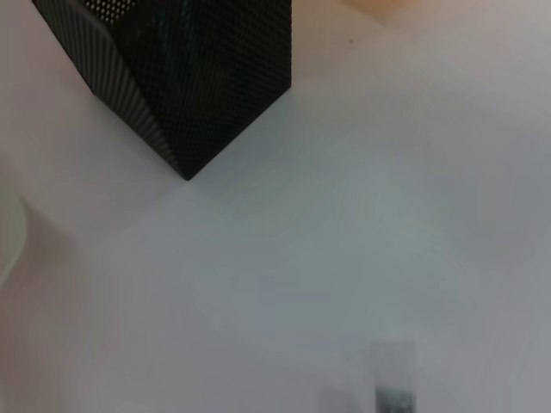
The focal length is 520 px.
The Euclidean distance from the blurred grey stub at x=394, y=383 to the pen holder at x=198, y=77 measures 139 mm.
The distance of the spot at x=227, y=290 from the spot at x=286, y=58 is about 104 mm.
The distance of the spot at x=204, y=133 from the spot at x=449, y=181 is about 111 mm.
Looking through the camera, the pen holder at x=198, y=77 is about 189 mm away.
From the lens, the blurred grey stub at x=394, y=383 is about 208 mm away.
